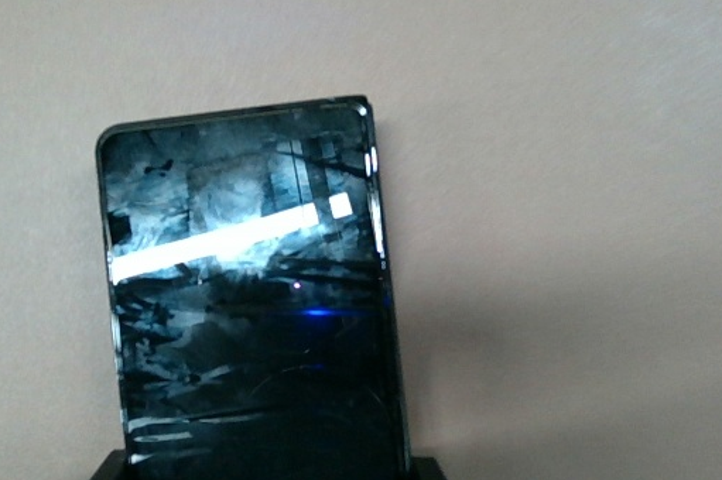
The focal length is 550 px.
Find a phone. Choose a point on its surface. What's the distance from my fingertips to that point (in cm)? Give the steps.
Where the fingertips would meet: at (279, 475), depth ~ 16.4 cm
Phone: at (253, 329), depth ~ 13.7 cm
Ahead = object depth - fingertip depth = 13.7 - 16.4 = -2.7 cm
Right of the fingertips ~ -0.5 cm
Down from the fingertips ~ -4.6 cm
Straight-line distance = sqrt(ahead**2 + right**2 + down**2) = sqrt((-2.7)**2 + (-0.5)**2 + (-4.6)**2) = 5.4 cm
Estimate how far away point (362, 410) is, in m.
0.137
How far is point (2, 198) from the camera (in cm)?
16.0
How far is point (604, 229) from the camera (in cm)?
15.9
